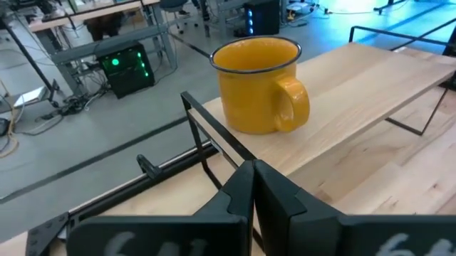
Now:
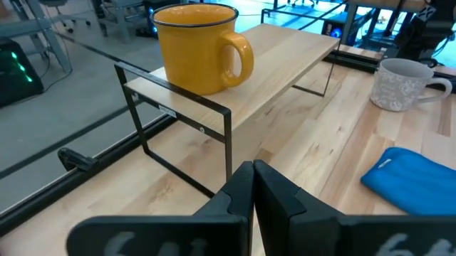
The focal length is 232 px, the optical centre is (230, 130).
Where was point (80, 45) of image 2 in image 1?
[186, 45]
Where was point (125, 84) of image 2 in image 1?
[189, 111]
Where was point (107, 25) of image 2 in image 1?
[210, 27]
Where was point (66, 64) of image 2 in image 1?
[173, 62]
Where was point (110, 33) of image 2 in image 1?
[211, 34]
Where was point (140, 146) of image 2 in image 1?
[200, 163]
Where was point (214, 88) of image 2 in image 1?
[266, 129]
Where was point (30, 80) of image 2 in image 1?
[146, 75]
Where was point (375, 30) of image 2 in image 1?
out of view
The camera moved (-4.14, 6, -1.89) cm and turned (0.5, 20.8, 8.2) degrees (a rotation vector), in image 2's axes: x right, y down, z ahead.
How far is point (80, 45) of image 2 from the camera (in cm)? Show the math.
In image 1: (186, 45)
Lens distortion: small
Corrected for the turn = (186, 45) rotated by (-0.5, -20.8, -8.2) degrees = (74, 49)
Shift in x = 74 − 80 = -6 px, too small to triangulate
Estimated depth ≈ 317.5 cm
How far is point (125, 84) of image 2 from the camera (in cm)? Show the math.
In image 1: (189, 111)
Lens distortion: small
Corrected for the turn = (189, 111) rotated by (-0.5, -20.8, -8.2) degrees = (89, 124)
Shift in y = 124 − 84 = 40 px
Pixels from centre = 124 − 130 = -6 px
Depth = (focal length × move down − pixels from centre × move ahead) ÷ shift = (232 × 6 − (-6) × (-1.89)) ÷ 40 = (1392 − 11.34) ÷ 40 = 1380.66 ÷ 40 = 34.5 cm
